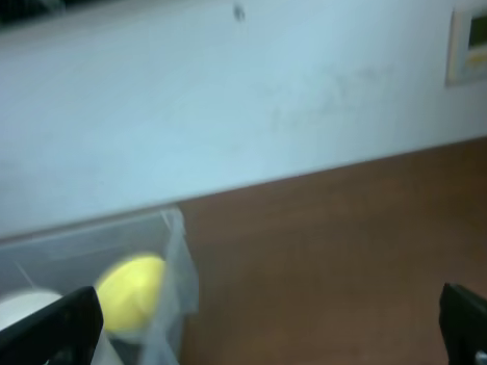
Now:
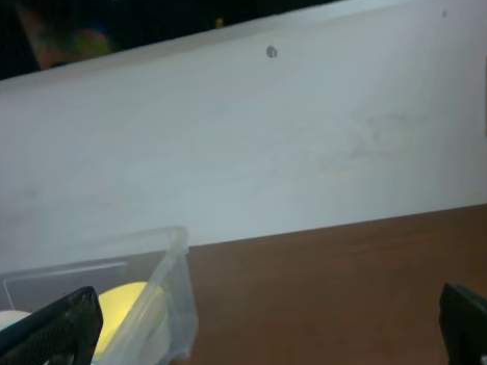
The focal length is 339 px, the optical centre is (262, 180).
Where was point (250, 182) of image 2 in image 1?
[227, 141]
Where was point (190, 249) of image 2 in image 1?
[178, 202]
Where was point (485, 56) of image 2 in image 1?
[451, 11]
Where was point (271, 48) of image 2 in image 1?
[238, 9]
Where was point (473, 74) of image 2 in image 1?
[439, 29]
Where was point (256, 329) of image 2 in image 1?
[249, 282]
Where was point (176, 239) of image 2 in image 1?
[173, 224]
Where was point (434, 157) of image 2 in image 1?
[398, 108]
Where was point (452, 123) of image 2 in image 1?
[415, 76]
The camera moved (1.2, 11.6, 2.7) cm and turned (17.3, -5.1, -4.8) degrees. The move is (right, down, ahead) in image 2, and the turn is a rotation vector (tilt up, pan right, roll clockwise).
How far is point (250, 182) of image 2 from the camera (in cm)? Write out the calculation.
Same point in image 1: (227, 141)
Lens distortion: small
With the camera's turn undone = (227, 141) rotated by (-17.3, 5.1, 4.8) degrees = (256, 243)
Parallax in y = 243 - 182 = 61 px
Pixels from centre = 243 - 180 = 63 px
Depth = (focal length * move down - pixels from centre * move ahead) / parallax = (339 * 11.6 - 63 * 2.7) / 61 = (3932.4 - 170.1) / 61 = 3762.3 / 61 = 61.7 cm
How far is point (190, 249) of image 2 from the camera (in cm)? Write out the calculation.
Same point in image 1: (178, 202)
Lens distortion: small
With the camera's turn undone = (178, 202) rotated by (-17.3, 5.1, 4.8) degrees = (199, 302)
Parallax in y = 302 - 249 = 53 px
Pixels from centre = 302 - 180 = 122 px
Depth = (focal length * move down - pixels from centre * move ahead) / parallax = (339 * 11.6 - 122 * 2.7) / 53 = (3932.4 - 329.4) / 53 = 3603 / 53 = 68.0 cm
